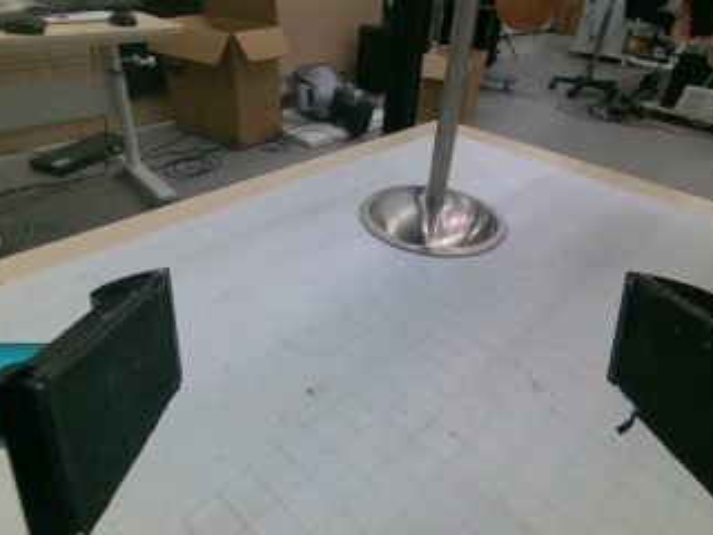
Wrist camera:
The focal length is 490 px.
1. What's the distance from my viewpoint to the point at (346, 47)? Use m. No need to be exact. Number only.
3.36
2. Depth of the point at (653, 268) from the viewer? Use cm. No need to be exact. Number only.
45
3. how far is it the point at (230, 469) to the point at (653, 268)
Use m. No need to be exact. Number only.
0.41
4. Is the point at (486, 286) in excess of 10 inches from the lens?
Yes
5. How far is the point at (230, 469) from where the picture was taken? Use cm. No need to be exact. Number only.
26
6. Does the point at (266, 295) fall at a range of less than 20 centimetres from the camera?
No
